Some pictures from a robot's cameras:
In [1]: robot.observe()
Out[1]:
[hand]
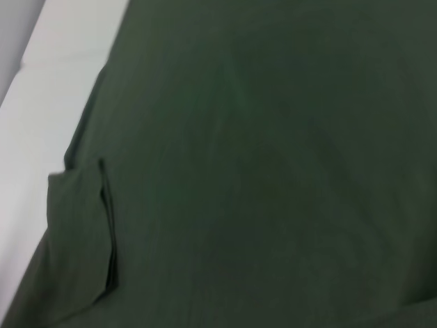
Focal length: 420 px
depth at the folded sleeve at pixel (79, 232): 20 in.
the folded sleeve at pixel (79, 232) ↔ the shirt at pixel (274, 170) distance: 11 in.
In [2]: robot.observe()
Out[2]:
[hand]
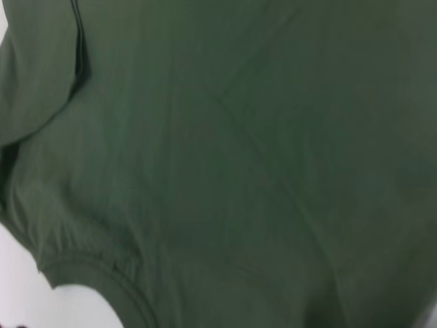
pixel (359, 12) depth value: 8 in.
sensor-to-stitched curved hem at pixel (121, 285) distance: 13 in.
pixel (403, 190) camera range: 7 in.
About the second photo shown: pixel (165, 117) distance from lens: 12 in.
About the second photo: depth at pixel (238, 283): 10 in.
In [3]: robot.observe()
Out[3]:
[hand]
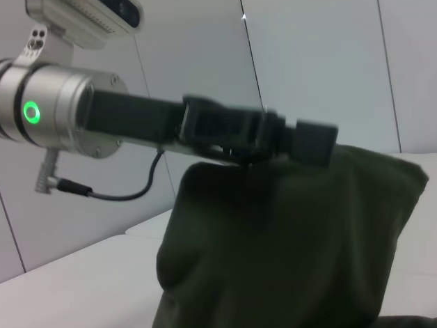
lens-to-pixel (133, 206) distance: 39 in.
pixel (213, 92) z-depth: 46 in.
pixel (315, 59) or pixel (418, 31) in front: Pixel (418, 31).
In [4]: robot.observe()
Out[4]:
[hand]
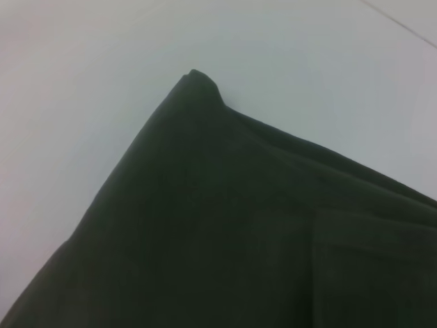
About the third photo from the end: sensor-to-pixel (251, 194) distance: 10 in.
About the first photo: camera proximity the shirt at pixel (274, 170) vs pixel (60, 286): The shirt at pixel (274, 170).
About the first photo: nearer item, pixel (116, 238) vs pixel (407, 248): Pixel (407, 248).
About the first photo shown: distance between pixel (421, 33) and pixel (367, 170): 5 in.
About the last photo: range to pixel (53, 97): 12 in.
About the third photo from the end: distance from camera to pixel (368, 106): 8 in.
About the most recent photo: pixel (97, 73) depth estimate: 13 in.
